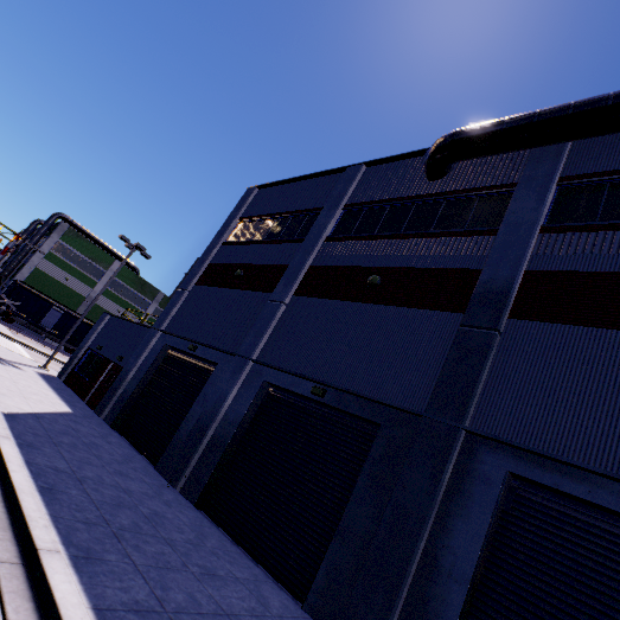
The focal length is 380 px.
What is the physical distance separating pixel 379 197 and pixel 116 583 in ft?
46.5

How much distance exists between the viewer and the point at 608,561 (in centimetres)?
597

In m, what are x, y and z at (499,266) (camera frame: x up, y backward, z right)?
(1.14, -9.93, 5.01)

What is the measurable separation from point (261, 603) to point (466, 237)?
10.7 metres

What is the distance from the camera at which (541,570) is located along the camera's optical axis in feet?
20.9

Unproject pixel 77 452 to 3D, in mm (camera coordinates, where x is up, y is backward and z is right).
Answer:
(-4076, -10780, -6603)

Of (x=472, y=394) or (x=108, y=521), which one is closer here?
(x=108, y=521)

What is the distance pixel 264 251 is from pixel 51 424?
35.2 ft

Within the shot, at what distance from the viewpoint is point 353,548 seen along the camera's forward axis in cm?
811

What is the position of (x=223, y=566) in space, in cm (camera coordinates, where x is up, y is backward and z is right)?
(-559, -800, -187)

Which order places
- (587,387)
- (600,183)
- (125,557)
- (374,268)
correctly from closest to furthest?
(125,557), (587,387), (600,183), (374,268)

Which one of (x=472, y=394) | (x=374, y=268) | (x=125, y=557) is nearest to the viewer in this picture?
(x=125, y=557)

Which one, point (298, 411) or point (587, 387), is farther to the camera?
point (298, 411)

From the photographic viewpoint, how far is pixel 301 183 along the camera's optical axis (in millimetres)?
20117

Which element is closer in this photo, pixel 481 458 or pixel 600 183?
pixel 481 458

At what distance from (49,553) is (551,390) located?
9237mm

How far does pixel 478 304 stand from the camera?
964 cm

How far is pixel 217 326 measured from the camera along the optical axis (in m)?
16.9

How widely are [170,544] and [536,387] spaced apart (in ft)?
27.6

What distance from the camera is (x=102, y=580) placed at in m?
5.33

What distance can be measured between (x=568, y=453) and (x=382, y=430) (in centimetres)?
395

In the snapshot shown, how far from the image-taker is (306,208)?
1830 centimetres

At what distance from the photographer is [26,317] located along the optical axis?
1850 inches
